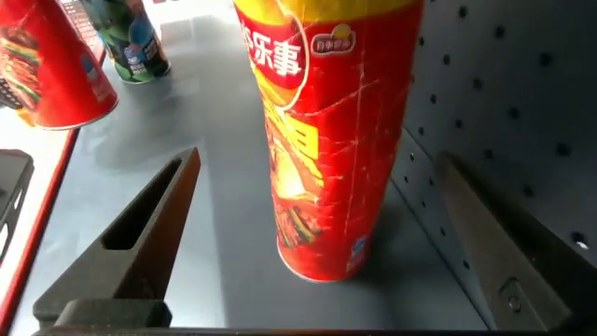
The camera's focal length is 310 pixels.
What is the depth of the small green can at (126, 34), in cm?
35.9
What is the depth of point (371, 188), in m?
0.136
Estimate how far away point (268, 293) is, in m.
0.218
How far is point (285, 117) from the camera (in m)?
0.108
